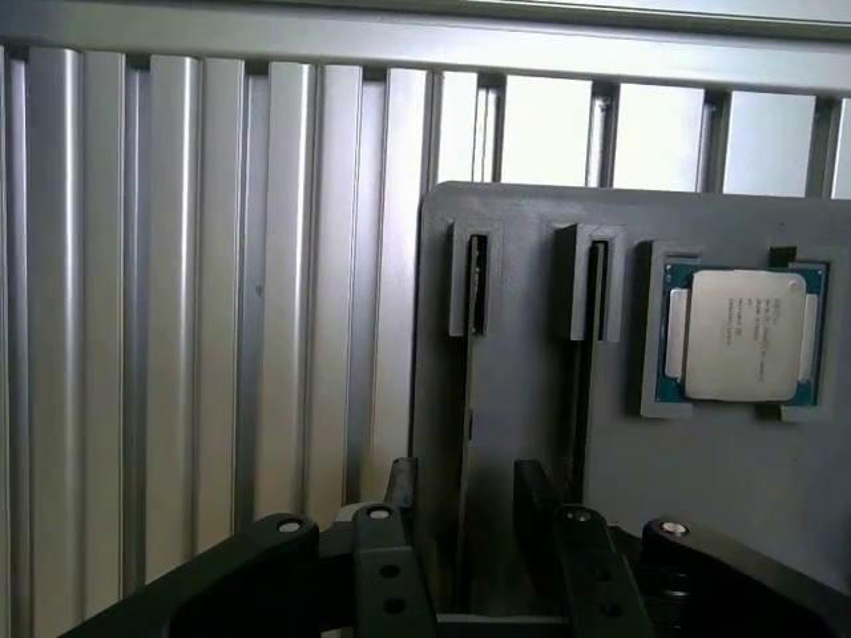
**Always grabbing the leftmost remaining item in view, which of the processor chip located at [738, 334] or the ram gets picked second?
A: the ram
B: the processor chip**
B

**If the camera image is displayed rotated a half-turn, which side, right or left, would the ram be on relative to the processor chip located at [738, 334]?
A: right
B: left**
A

